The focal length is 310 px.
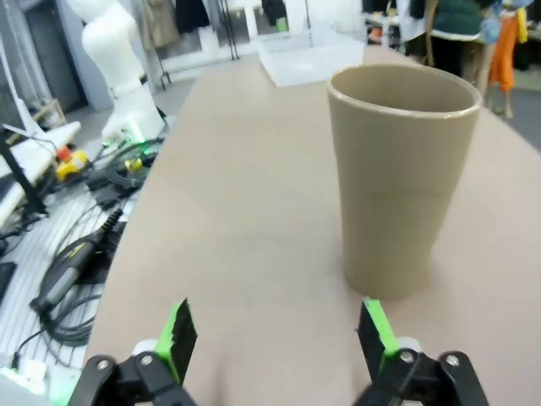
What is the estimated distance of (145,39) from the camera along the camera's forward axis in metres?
3.088

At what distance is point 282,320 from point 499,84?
2915 millimetres

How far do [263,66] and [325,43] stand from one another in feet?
0.647

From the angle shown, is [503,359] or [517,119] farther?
[517,119]

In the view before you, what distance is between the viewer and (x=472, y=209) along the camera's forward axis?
0.279 meters

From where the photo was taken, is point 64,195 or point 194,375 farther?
point 64,195

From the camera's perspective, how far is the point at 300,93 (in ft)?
1.854

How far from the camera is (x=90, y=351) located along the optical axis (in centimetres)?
21.6

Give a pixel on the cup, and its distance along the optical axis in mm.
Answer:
(397,178), 140 mm

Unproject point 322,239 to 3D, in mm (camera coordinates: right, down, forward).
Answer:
(47, 24, 282)

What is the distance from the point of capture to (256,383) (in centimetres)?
19.0

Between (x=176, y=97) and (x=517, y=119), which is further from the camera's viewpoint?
(x=176, y=97)

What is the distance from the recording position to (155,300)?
25.3 centimetres

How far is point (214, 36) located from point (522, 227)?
13.428 feet

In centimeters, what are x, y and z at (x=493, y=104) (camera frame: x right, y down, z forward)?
(209.6, -104.0, 223.0)

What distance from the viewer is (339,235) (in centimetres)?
28.2

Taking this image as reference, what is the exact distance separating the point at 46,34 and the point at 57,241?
4.907m

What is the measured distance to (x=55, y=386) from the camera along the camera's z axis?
30.4 cm
